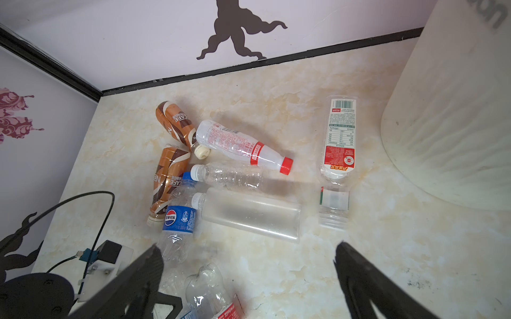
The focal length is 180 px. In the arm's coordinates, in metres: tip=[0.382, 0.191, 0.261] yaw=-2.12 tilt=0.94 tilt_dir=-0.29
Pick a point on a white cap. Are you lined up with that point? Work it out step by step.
White cap: pixel (201, 152)
Where the gripper would land if it went straight down: (289, 243)
Gap right in the image ≈ -0.176 m
Gap up in the image ≈ 0.170 m
Image right, in the arm's axes = (cos(yaw), sin(yaw)) = (cos(-2.12), sin(-2.12)) = (-0.522, -0.853)
Image up, in the arm's axes = (-sin(yaw), cos(yaw)) = (0.853, -0.522)
Move = gap right × image right + gap up × image up = -0.176 × (-0.522, -0.853) + 0.170 × (0.853, -0.522) = (0.237, 0.061) m
Goal = tip + move = (0.382, 0.191) + (0.237, 0.061) = (0.619, 0.252) m
Length of the move = √(0.237² + 0.061²) = 0.245 m
Lined up (within 0.02 m)? 0.245 ≥ 0.02, so no
